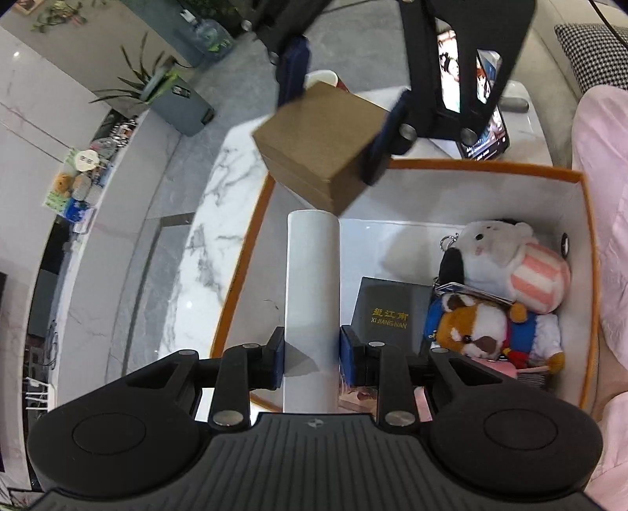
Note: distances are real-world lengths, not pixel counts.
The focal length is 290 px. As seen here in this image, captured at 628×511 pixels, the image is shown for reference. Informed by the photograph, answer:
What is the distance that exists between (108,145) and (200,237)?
1.349 meters

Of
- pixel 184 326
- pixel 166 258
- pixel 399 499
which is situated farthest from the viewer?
pixel 166 258

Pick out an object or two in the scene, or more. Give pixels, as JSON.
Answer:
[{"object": "orange-rimmed box", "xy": [585, 219]}]

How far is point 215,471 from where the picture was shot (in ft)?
0.139

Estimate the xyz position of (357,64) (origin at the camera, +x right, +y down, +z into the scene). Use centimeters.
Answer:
(17.1, -82.2, 100.2)

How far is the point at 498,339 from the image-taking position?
6.42 inches

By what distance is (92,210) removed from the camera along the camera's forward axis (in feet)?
3.686

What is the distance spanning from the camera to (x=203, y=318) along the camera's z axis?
14.85 inches

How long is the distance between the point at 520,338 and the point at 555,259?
60 millimetres

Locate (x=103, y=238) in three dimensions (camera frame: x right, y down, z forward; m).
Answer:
(-1.012, -0.122, 1.128)

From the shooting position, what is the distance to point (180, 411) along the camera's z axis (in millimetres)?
58

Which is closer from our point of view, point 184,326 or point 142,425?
point 142,425

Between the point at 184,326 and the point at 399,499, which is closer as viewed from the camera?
the point at 399,499

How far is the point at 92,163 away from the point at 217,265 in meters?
1.357

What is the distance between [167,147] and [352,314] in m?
1.566

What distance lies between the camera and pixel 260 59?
137.5cm

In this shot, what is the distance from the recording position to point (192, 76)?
165.1cm

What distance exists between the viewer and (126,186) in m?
1.208
